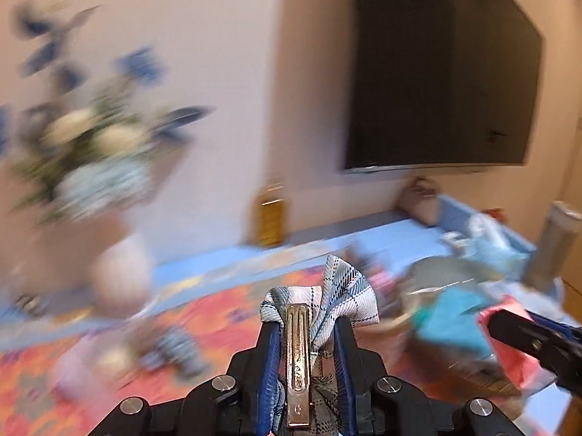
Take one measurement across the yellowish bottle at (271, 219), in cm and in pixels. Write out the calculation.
Real span ≈ 12.3 cm
Opposite edges: (270, 246), (273, 180)
Span in the image = √((273 - 270)² + (246 - 180)²) = 66 px
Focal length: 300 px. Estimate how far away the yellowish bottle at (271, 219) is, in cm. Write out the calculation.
Depth = focal length × real span / span in the image = 300 × 12.3 / 66 = 55.9 cm
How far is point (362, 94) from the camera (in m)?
0.432
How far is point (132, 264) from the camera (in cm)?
33.8
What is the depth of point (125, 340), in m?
0.290
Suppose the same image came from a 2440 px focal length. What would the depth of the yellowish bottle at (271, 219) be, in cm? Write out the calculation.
Depth = focal length × real span / span in the image = 2440 × 12.3 / 66 = 454.7 cm
